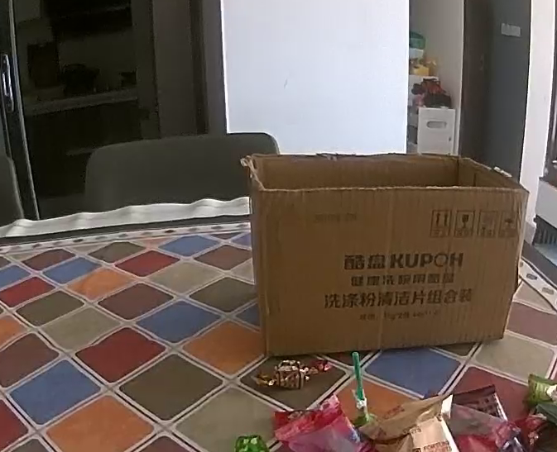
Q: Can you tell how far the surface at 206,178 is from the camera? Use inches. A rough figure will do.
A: Around 37 in.
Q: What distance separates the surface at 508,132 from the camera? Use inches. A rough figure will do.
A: Around 127 in.
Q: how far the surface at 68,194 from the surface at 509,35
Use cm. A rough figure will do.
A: Around 326 cm.
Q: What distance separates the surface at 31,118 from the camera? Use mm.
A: Around 3293 mm.
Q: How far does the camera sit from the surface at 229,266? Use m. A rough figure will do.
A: Around 0.63 m.
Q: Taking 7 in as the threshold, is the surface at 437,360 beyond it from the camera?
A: Yes.
